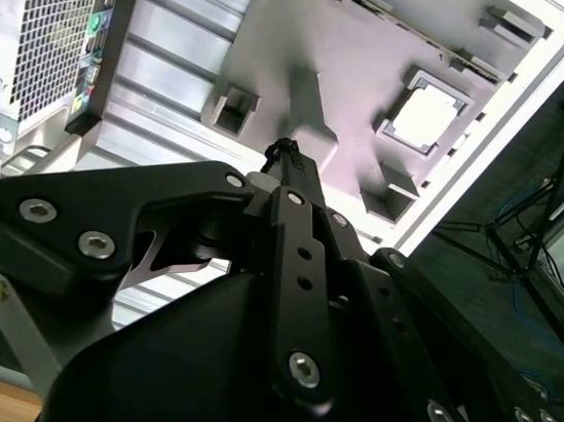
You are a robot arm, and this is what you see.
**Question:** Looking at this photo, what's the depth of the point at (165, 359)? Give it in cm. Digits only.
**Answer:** 6.4

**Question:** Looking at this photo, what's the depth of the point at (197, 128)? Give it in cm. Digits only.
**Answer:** 38.2

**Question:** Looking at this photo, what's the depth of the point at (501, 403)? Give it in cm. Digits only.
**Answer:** 8.5

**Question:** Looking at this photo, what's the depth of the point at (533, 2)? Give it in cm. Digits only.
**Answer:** 31.7

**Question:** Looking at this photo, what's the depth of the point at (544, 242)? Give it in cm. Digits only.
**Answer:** 133.7

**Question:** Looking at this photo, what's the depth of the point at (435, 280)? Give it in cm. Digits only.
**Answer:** 158.1

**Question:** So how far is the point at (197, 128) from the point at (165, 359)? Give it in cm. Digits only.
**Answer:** 33.9

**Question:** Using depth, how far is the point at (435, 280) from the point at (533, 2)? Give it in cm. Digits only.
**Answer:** 138.8

